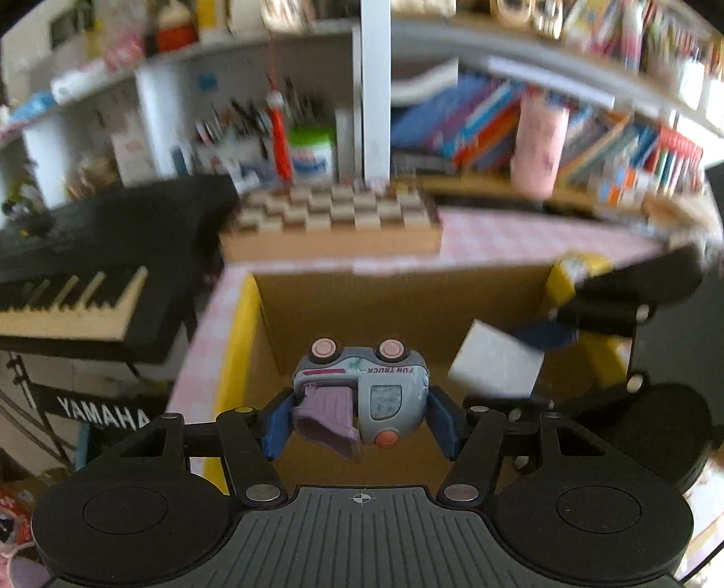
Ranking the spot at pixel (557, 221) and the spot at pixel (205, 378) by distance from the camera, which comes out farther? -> The spot at pixel (557, 221)
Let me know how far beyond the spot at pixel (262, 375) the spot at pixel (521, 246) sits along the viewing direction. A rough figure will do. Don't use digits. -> Nine inches
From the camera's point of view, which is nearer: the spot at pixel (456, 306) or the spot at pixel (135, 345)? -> The spot at pixel (456, 306)
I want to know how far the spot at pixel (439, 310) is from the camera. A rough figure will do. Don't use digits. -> Ten inches
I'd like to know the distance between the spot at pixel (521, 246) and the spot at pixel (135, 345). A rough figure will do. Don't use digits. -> Twenty-one inches
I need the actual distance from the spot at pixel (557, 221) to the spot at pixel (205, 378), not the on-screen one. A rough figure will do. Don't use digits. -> Twenty-four inches
